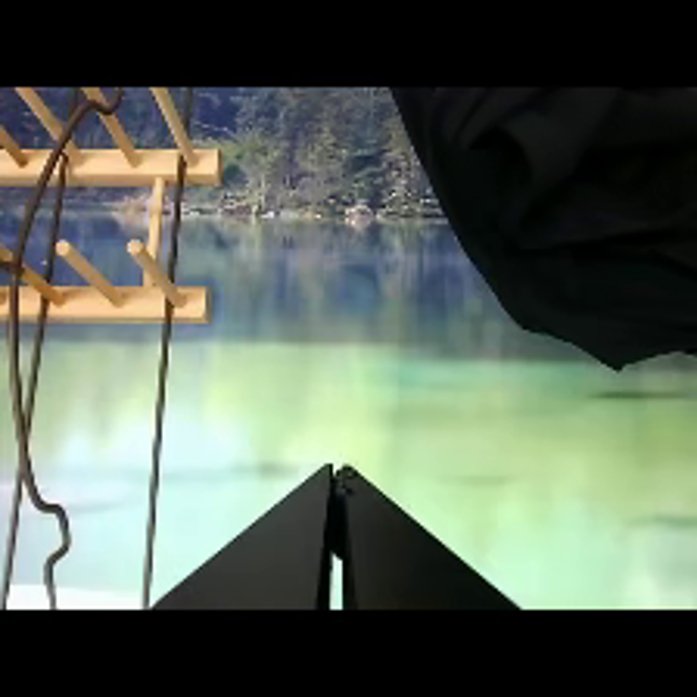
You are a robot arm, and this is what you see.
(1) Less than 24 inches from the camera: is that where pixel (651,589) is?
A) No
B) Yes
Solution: B) Yes
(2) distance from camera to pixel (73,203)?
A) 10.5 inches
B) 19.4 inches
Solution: B) 19.4 inches
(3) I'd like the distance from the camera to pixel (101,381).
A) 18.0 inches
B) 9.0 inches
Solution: A) 18.0 inches
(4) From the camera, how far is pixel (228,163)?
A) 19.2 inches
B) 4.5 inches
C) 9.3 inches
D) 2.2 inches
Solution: A) 19.2 inches
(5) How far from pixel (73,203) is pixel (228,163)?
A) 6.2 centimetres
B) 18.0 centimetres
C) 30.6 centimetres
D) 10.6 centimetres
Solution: D) 10.6 centimetres
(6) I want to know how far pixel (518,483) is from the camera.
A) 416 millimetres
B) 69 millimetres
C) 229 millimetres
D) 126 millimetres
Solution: A) 416 millimetres
